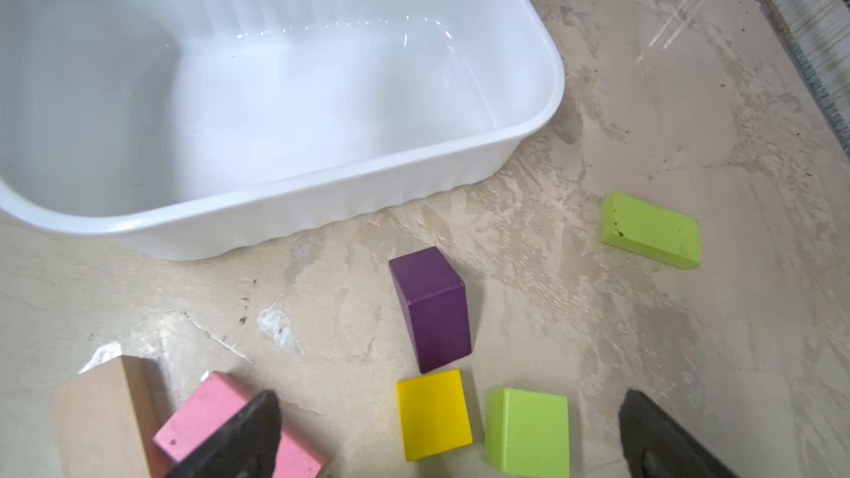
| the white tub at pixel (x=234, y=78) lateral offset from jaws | left by 14.0 cm |
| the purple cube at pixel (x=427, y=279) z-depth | 17.5 cm |
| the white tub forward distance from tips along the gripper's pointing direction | 17.5 cm |
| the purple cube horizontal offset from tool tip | left by 1.3 cm |
